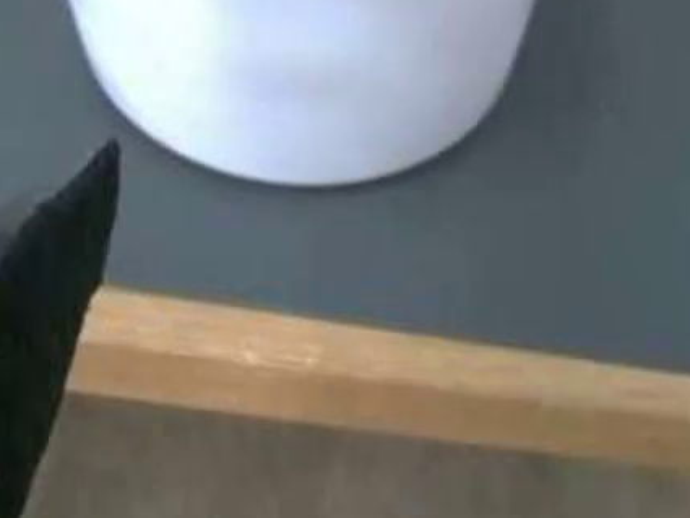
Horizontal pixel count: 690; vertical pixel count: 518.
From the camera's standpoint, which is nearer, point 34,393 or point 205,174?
point 34,393

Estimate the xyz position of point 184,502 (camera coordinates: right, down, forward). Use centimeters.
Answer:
(-23.3, 26.2, 116.6)

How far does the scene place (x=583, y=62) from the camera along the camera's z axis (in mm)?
359

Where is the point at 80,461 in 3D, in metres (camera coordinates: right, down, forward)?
(-0.393, 0.224, 1.193)

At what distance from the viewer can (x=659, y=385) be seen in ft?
0.877

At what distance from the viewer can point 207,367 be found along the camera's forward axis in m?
0.264

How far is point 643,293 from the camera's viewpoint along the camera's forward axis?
11.28 inches

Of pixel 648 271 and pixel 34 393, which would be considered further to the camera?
pixel 648 271

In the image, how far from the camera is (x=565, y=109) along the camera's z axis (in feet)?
1.115

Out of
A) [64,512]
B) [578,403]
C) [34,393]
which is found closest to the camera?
[34,393]

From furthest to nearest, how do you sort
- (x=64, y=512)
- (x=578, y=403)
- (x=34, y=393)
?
(x=64, y=512), (x=578, y=403), (x=34, y=393)

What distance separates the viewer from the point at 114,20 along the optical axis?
0.281m

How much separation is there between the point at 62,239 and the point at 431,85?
19.1 centimetres

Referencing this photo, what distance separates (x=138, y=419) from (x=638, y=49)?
1011 mm

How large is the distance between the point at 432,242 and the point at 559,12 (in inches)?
5.60

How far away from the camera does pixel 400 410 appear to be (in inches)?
10.52

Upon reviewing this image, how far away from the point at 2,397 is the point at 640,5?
36.4 centimetres

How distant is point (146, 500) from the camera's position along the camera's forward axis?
1.165 metres

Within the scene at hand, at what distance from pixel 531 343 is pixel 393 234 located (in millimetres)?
58

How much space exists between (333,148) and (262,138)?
1.03 inches

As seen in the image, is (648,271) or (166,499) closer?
(648,271)

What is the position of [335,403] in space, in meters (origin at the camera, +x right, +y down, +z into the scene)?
(-0.004, 0.036, 0.267)

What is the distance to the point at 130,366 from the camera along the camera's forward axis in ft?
0.868
